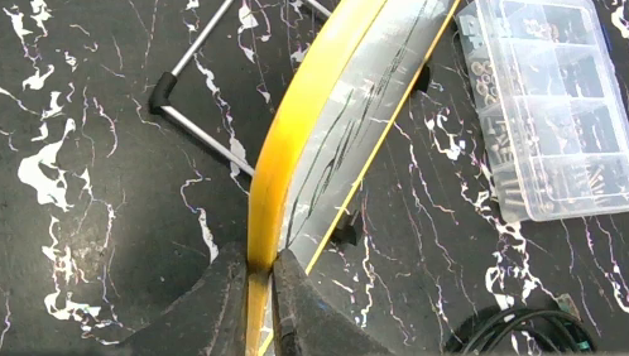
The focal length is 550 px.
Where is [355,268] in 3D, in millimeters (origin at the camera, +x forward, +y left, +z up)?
(396, -28, -65)

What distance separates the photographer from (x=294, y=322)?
8.9 cm

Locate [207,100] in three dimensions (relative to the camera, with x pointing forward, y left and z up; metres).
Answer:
(0.376, 0.075, 0.054)

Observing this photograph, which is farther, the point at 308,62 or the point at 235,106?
the point at 235,106

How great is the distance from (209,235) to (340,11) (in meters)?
0.28

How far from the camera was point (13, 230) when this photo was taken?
29.9 centimetres

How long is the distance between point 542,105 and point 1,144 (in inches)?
16.26

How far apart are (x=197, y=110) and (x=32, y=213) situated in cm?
12.6

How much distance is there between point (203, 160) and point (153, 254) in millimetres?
72

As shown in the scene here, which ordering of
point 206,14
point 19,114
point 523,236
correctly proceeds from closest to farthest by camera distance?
point 19,114, point 206,14, point 523,236

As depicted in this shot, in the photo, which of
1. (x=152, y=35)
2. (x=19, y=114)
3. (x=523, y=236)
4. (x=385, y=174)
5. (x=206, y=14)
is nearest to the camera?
(x=19, y=114)

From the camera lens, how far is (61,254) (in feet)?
1.01

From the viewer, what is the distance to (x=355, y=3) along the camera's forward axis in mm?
90

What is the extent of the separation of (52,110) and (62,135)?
0.02m

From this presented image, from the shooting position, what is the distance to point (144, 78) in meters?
0.36

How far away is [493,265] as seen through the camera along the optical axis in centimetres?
45.4

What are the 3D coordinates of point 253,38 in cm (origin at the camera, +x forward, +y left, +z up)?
(40.5, 4.6, 10.4)

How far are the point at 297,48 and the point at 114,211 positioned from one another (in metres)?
0.19

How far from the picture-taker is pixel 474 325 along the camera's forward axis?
43.0 cm

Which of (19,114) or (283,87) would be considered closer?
(19,114)

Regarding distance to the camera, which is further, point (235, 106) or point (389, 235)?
point (389, 235)

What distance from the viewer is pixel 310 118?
9.0cm

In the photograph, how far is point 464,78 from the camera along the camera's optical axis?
0.49 m
